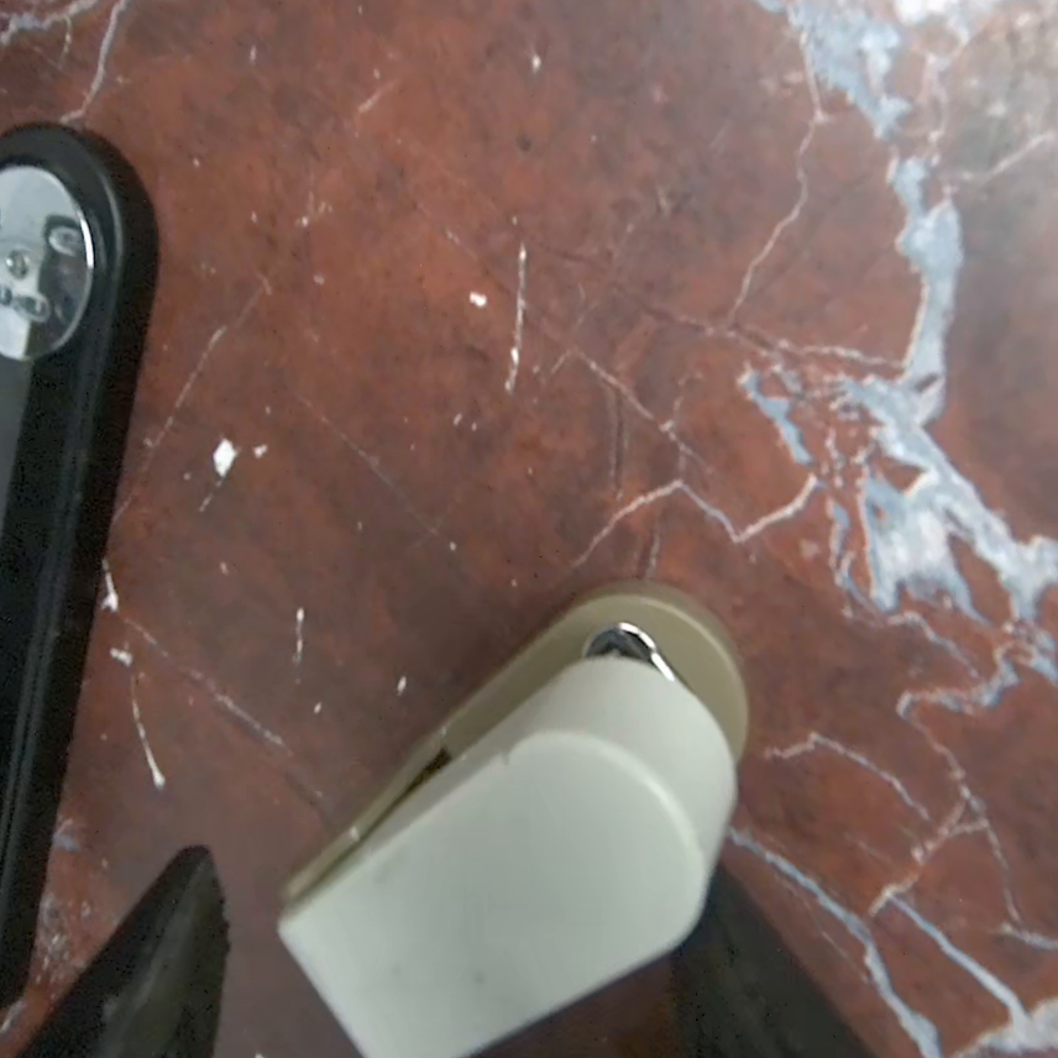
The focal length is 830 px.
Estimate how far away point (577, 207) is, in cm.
11.2
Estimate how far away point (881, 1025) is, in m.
0.108
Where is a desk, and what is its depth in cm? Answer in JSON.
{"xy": [933, 321], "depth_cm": 9.9}
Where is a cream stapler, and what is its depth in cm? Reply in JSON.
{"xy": [516, 834], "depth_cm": 8.0}
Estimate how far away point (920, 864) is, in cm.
10.5
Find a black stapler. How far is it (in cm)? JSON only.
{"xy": [21, 513], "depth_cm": 13.9}
